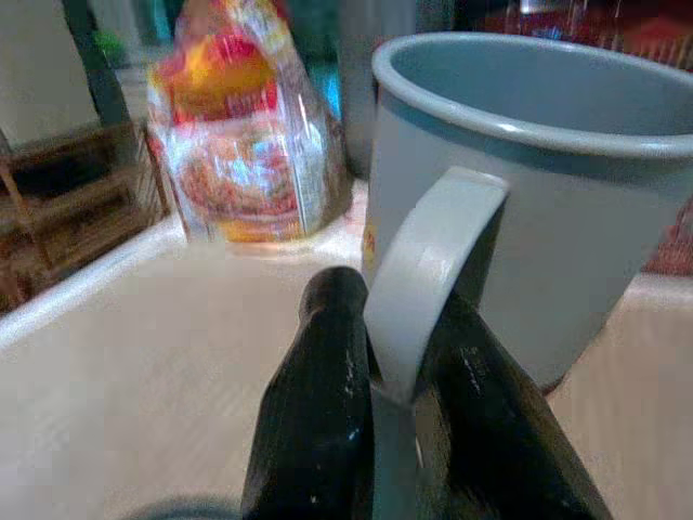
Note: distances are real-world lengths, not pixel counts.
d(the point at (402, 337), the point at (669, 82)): 0.116 metres
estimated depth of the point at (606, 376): 0.168 metres
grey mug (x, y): (541, 207)
